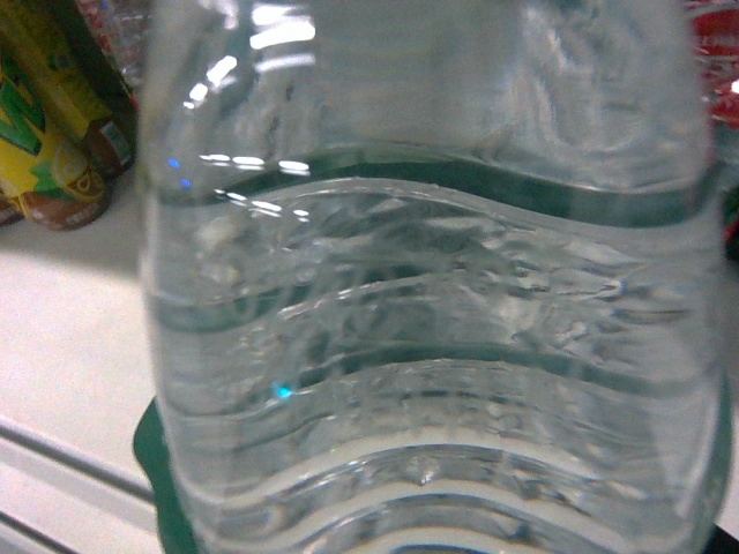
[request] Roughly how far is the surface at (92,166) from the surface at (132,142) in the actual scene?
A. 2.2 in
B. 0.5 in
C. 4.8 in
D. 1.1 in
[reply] A. 2.2 in
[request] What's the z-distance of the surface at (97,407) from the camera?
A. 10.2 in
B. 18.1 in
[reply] A. 10.2 in
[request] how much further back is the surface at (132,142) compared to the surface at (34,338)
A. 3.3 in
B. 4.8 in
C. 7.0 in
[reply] B. 4.8 in
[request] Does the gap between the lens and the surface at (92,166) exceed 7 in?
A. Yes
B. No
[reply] A. Yes
